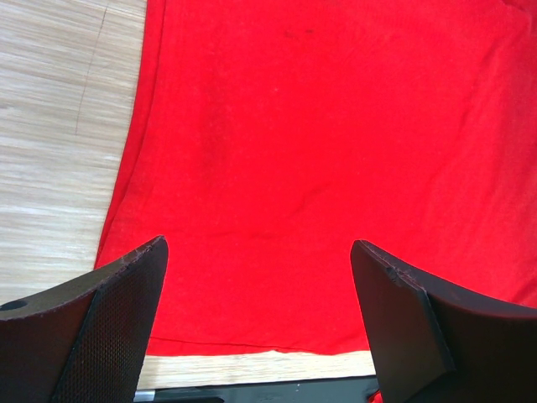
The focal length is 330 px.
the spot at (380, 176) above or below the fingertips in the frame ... Above.
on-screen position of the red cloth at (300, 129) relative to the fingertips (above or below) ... Above.
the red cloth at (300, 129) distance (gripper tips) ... 197 mm.
